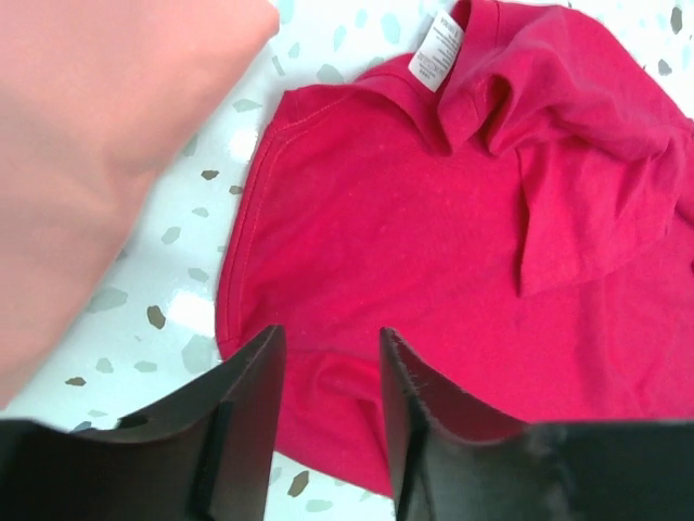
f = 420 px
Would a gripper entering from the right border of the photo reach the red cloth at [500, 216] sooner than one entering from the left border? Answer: Yes.
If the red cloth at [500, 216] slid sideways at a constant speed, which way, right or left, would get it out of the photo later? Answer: Left.
